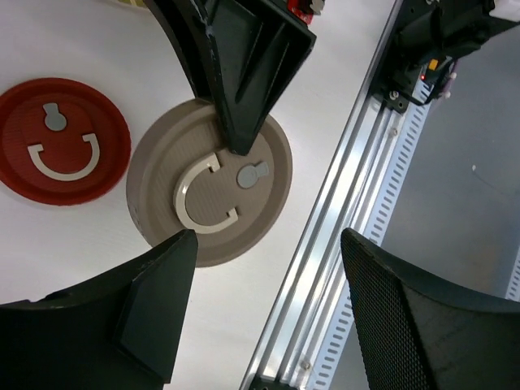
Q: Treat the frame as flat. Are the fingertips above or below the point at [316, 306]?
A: Above.
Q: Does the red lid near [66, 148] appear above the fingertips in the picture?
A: Yes.
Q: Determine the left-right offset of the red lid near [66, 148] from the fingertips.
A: Left by 182 mm.
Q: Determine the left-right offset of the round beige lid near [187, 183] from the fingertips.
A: Left by 46 mm.
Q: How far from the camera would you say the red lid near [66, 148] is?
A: 286 mm.
